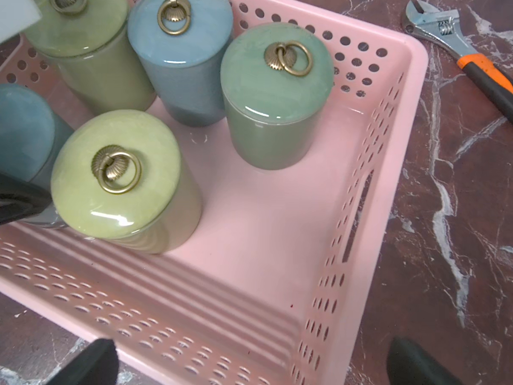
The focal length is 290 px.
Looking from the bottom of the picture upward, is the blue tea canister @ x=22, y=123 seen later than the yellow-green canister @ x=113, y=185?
yes
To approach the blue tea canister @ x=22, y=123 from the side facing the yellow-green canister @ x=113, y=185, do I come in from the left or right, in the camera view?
right
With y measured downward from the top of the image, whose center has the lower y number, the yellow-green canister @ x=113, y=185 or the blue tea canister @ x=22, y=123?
the blue tea canister
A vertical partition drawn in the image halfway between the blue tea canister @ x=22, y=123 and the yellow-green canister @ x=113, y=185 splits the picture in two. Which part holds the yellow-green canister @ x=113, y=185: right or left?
right
